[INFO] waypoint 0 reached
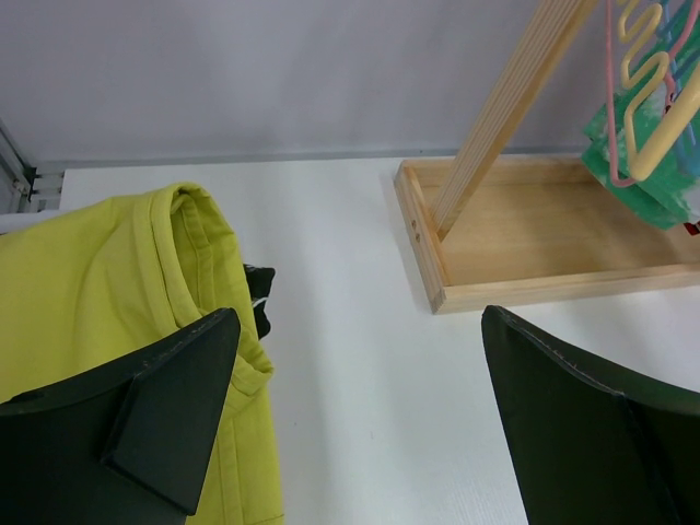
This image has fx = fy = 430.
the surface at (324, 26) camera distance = 0.535 m
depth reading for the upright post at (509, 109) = 0.409 m
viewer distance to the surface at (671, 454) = 0.058 m
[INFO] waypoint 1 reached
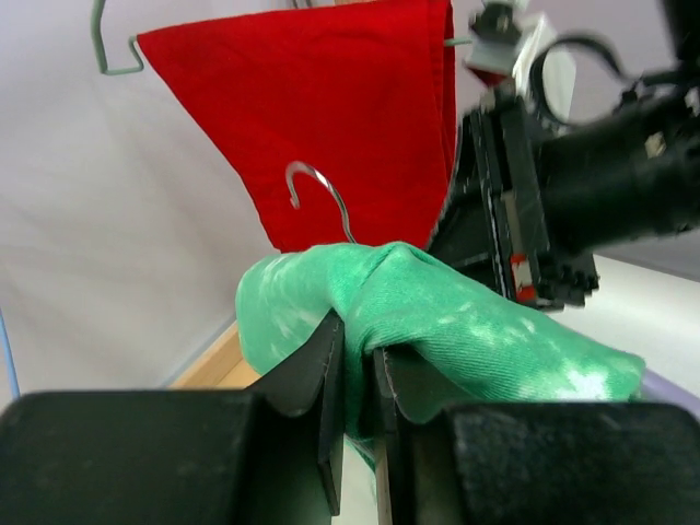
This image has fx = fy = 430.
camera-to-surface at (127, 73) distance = 0.500 m
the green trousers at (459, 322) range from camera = 0.109 m
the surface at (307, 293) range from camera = 0.143 m
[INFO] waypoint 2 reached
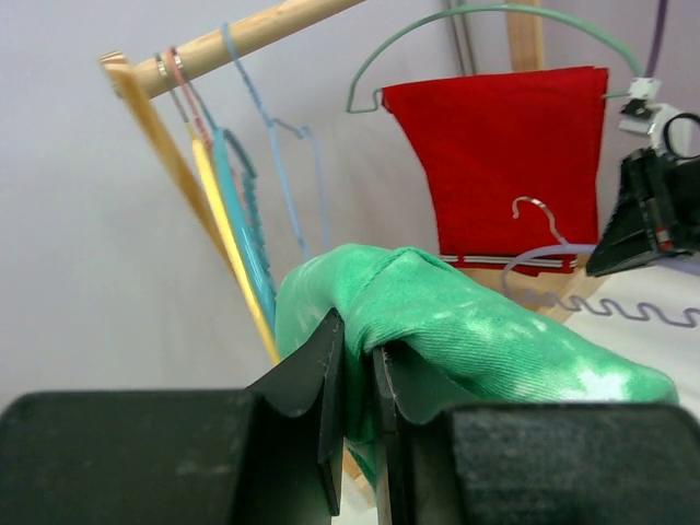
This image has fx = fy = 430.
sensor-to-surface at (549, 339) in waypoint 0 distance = 0.108 m
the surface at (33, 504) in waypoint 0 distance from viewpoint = 0.062 m
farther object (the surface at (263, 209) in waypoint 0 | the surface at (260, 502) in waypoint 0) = the surface at (263, 209) in waypoint 0
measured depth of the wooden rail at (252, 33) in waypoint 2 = 0.395 m
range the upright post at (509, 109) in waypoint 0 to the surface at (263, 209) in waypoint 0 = 0.356 m
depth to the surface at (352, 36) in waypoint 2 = 0.716 m
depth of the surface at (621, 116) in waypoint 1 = 0.170 m
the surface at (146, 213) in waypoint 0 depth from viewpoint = 0.279 m
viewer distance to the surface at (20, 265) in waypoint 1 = 0.495 m
